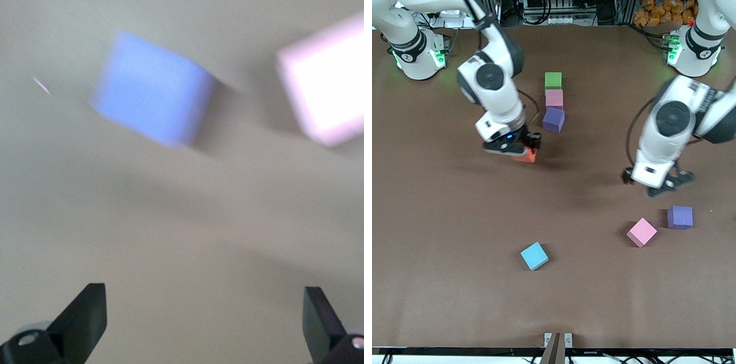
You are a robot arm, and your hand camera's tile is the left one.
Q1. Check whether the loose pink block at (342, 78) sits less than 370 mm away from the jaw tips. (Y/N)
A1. Y

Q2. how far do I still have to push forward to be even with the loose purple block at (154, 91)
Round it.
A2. That'd be 8 cm.

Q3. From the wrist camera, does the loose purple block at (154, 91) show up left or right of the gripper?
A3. Easy: left.

